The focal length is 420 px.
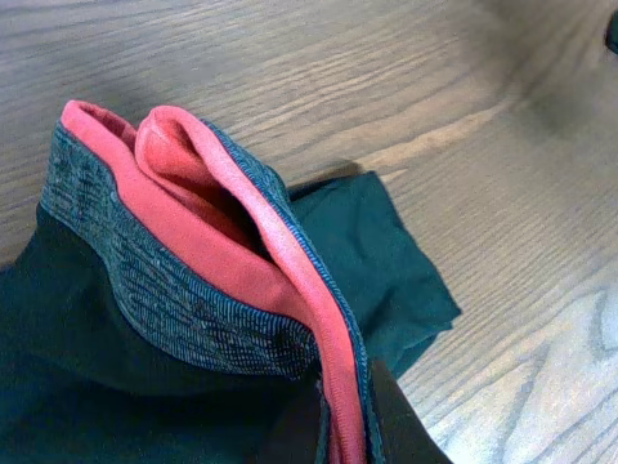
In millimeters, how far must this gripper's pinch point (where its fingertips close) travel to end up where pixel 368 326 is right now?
176

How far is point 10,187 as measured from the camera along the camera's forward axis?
0.877 feet

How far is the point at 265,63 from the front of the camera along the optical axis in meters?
0.327

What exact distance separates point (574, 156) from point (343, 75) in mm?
235

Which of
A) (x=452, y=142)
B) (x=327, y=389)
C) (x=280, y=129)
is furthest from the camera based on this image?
(x=452, y=142)

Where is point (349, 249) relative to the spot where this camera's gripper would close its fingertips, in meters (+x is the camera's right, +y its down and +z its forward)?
(0.020, -0.022, 0.187)

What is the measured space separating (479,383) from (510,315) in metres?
0.060

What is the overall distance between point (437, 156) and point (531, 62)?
16.3 cm

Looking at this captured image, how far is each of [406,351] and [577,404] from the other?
162 millimetres

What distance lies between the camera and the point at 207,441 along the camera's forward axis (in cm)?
20.0

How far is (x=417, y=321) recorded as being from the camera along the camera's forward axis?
0.272 metres

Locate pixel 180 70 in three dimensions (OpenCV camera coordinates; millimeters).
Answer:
(-91, -117, 310)

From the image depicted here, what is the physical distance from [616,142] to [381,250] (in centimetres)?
29.8

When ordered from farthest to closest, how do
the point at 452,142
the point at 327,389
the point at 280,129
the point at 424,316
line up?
the point at 452,142 → the point at 280,129 → the point at 424,316 → the point at 327,389

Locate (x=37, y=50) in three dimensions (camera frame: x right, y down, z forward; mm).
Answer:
(-178, -119, 291)

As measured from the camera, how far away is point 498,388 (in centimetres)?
30.0

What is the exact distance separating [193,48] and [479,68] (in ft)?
0.823

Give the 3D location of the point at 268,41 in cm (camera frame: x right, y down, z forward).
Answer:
(-3.1, -14.9, 33.2)

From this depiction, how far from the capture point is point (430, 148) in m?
0.341

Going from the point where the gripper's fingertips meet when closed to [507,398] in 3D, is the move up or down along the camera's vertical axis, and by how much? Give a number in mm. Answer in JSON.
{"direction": "down", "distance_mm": 91}

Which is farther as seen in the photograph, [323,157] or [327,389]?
[323,157]

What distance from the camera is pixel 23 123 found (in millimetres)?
278

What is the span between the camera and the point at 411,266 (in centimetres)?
28.7

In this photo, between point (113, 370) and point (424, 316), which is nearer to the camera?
point (113, 370)

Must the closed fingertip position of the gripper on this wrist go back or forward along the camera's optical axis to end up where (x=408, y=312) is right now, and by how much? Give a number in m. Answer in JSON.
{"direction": "forward", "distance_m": 0.179}

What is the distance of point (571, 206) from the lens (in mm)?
358

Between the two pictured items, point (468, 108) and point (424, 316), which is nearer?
point (424, 316)
